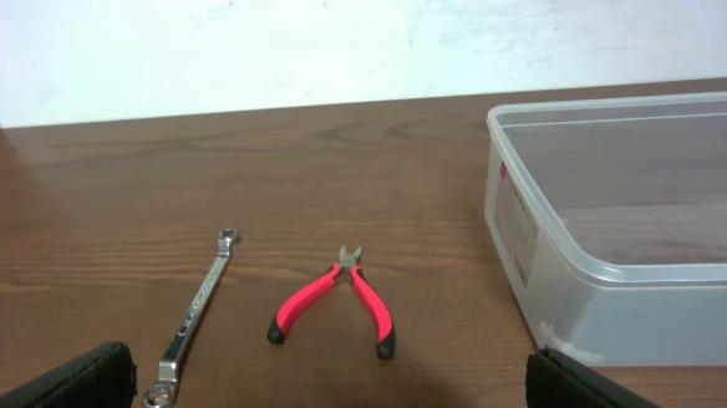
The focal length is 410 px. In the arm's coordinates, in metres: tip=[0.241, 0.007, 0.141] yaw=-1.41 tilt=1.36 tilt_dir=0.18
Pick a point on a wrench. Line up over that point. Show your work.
Wrench: pixel (161, 396)
Going straight down, the gripper lands: below the image
Offset right in the image ~ -0.118 m
Offset up in the image ~ 0.079 m
Image right, in the arm's axes = (cos(yaw), sin(yaw)) = (cos(-1.41), sin(-1.41)) = (0.160, -0.987)
Image up, in the arm's axes = (-sin(yaw), cos(yaw)) = (0.987, 0.160)
Move = offset right * image right + offset up * image up = -0.118 * (0.160, -0.987) + 0.079 * (0.987, 0.160) = (0.059, 0.129) m
Target = tip + move = (0.241, 0.007) + (0.059, 0.129) = (0.300, 0.136) m
Length of the move = sqrt(0.059**2 + 0.129**2) = 0.142 m
Already lined up (within 0.02 m)? 0.142 >= 0.02, so no
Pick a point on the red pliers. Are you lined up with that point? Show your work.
Red pliers: pixel (346, 269)
Going straight down, the gripper lands: below the image
Offset right in the image ~ 0.002 m
Offset up in the image ~ 0.182 m
Image right, in the arm's axes = (cos(yaw), sin(yaw)) = (cos(-1.41), sin(-1.41)) = (0.160, -0.987)
Image up, in the arm's axes = (-sin(yaw), cos(yaw)) = (0.987, 0.160)
Move = offset right * image right + offset up * image up = 0.002 * (0.160, -0.987) + 0.182 * (0.987, 0.160) = (0.180, 0.027) m
Target = tip + move = (0.241, 0.007) + (0.180, 0.027) = (0.421, 0.034) m
Length of the move = sqrt(0.180**2 + 0.027**2) = 0.182 m
Lined up (within 0.02 m)? 0.182 >= 0.02, so no
